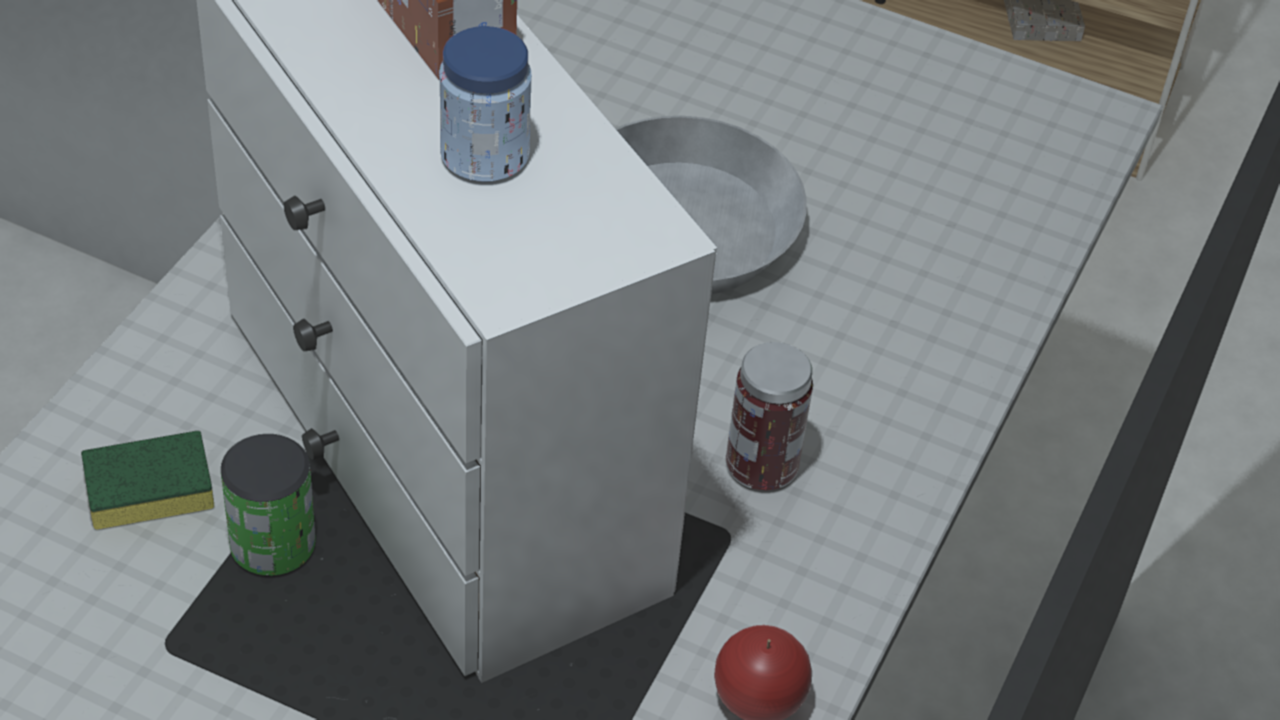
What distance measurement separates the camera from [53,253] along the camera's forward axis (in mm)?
3342

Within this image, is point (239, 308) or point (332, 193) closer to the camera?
point (332, 193)

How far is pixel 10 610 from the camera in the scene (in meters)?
1.866

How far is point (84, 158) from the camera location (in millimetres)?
3184

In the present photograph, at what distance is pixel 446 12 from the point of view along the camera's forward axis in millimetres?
1671

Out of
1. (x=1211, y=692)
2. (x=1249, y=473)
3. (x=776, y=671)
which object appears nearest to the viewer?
(x=776, y=671)

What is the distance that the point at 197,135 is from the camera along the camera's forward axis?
3.030m

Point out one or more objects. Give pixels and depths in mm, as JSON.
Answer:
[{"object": "sponge", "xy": [147, 479], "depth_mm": 1930}, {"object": "jar", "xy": [769, 416], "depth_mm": 1923}]

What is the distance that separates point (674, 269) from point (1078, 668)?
843mm

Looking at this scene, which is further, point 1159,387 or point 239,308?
point 239,308

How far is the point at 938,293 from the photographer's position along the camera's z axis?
7.184ft

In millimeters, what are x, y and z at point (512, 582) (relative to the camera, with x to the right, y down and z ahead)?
(-102, 178, 1763)

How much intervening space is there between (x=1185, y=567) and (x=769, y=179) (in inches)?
44.40

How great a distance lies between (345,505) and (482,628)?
237 mm

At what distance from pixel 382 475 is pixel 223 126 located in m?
0.332

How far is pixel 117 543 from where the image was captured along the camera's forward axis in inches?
75.61

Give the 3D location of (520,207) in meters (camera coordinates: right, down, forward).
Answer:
(-0.088, -0.112, 1.626)

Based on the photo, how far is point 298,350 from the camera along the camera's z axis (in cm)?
193.4
